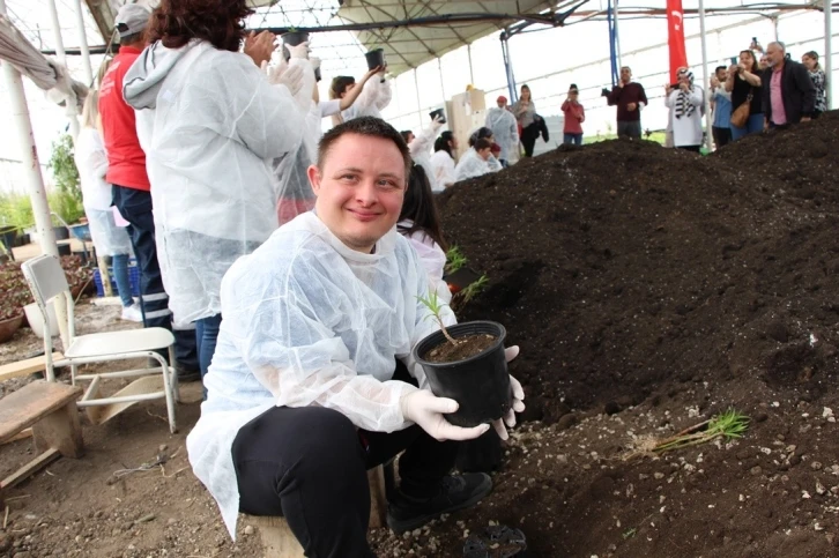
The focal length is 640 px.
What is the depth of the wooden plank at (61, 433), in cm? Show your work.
Endpoints: (73, 401), (73, 458)
Real size ≈ 23.8 cm
Size in the image = 458 - 401 = 57 px
Depth = focal length * real size / size in the image = 640 * 23.8 / 57 = 267.2 cm
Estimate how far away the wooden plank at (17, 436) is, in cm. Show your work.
Endpoints: (0, 443), (32, 431)
Real size ≈ 15.9 cm
Size in the image = sqrt((32 - 0)^2 + (443 - 431)^2) = 34 px
Depth = focal length * real size / size in the image = 640 * 15.9 / 34 = 299.3 cm
